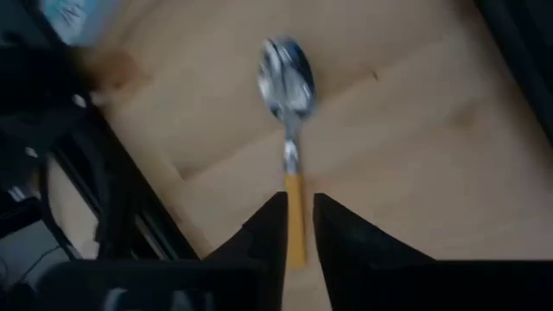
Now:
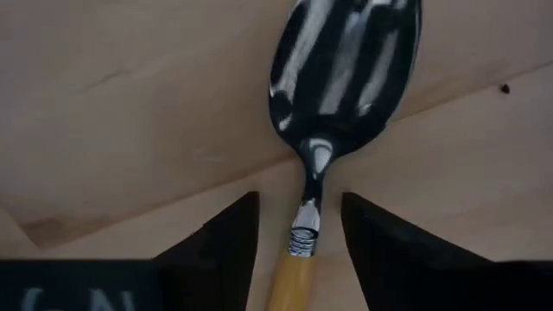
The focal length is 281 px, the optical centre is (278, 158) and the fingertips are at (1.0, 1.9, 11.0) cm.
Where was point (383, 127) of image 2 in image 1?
[312, 107]
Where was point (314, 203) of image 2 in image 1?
[291, 146]
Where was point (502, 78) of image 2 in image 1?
[373, 68]
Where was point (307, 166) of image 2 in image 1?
[286, 127]
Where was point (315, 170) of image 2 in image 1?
[290, 130]
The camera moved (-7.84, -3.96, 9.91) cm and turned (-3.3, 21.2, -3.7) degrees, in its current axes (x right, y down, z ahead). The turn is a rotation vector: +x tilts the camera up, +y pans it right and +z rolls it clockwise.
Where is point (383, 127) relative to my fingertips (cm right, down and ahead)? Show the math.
In image 1: (312, 107)
Lens distortion: small
With the camera's turn undone = (312, 107) rotated by (3.3, -21.2, 3.7) degrees = (210, 88)
Disparity in x = 210 - 383 = -173 px
Pixels from centre = 210 - 278 = -68 px
Depth = (focal length * move right - pixels from centre * move ahead) / disparity = (281 * (-7.84) - (-68) * 9.91) / (-173) = (-2203.04 - (-673.88)) / (-173) = -1529.16 / (-173) = 8.8 cm
Right of the camera = (x - centre x) * depth / focal length = (383 - 278) * 8.8 / 281 = 3.3 cm
Down from the camera = (y - centre y) * depth / focal length = (127 - 158) * 8.8 / 281 = -1.0 cm
Offset = (right, down, depth) - fingertips = (3.3, -1.0, 8.8) - (1.0, 1.9, 11.0) = (2.3, -2.9, -2.2) cm
If I closed now, would that point be between the fingertips? no
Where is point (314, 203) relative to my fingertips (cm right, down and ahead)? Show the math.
In image 1: (291, 146)
Lens distortion: small
With the camera's turn undone = (291, 146) rotated by (3.3, -21.2, 3.7) degrees = (185, 126)
Disparity in x = 185 - 314 = -129 px
Pixels from centre = 185 - 278 = -93 px
Depth = (focal length * move right - pixels from centre * move ahead) / disparity = (281 * (-7.84) - (-93) * 9.91) / (-129) = (-2203.04 - (-921.63)) / (-129) = -1281.41 / (-129) = 9.9 cm
Right of the camera = (x - centre x) * depth / focal length = (314 - 278) * 9.9 / 281 = 1.3 cm
Down from the camera = (y - centre y) * depth / focal length = (203 - 158) * 9.9 / 281 = 1.6 cm
Offset = (right, down, depth) - fingertips = (1.3, 1.6, 9.9) - (1.0, 1.9, 11.0) = (0.3, -0.3, -1.1) cm
If I closed now, would that point be between the fingertips? yes
